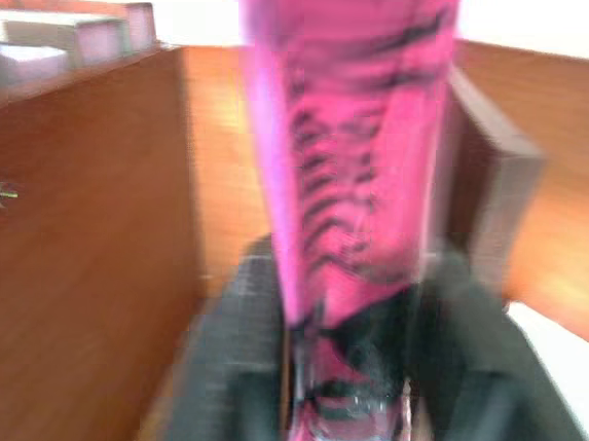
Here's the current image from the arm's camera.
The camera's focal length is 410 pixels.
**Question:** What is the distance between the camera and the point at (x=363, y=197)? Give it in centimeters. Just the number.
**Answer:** 5.6

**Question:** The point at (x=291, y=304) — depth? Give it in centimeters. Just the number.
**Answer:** 6.4

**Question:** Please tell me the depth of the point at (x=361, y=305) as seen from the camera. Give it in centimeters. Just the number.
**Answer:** 6.4

